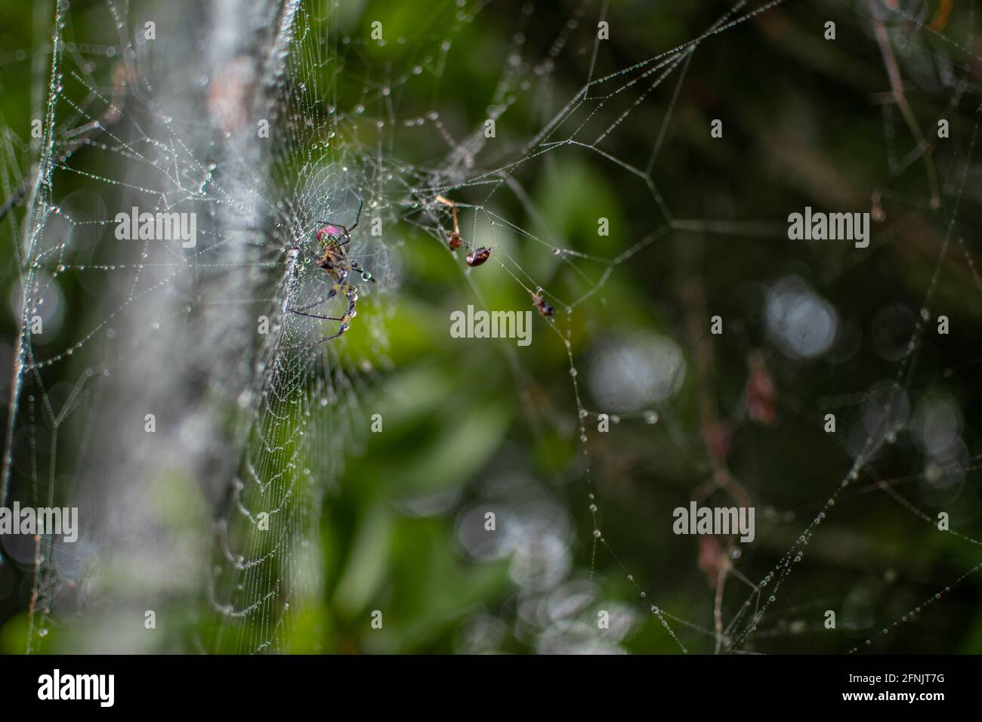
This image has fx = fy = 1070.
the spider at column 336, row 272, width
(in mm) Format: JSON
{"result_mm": 16}
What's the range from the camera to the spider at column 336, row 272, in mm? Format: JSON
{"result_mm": 202}
